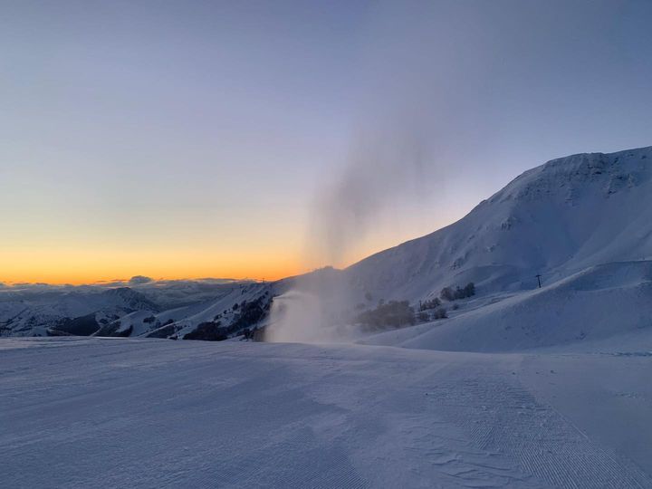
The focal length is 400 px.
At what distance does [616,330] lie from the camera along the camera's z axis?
3222 centimetres

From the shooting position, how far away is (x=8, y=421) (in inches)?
261

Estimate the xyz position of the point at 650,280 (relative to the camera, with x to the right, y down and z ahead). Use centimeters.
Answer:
(3260, 359, 4003)

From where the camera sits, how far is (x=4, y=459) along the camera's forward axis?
5.02 meters

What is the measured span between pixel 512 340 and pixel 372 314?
36677 mm

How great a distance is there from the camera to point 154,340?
2073 centimetres

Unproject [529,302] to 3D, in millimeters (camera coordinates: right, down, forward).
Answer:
(20017, 5662, 39250)

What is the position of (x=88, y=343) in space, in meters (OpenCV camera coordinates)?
(-10.85, 4.53, 18.20)

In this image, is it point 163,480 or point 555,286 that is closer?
point 163,480

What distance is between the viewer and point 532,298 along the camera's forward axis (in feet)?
131

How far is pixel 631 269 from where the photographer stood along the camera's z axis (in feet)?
156

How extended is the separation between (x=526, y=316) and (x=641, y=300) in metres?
9.37

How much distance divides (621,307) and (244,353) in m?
35.0

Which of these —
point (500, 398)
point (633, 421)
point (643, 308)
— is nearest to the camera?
point (633, 421)

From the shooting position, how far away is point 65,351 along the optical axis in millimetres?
15258

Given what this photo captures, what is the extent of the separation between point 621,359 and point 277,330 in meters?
62.9

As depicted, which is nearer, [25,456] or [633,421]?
[25,456]

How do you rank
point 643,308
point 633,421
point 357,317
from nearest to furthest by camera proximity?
point 633,421 → point 643,308 → point 357,317

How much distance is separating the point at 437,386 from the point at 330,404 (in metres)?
3.14

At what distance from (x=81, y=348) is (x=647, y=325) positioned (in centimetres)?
3889

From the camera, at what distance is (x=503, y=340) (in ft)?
113

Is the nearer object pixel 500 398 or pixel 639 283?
pixel 500 398

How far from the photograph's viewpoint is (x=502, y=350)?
32906 mm
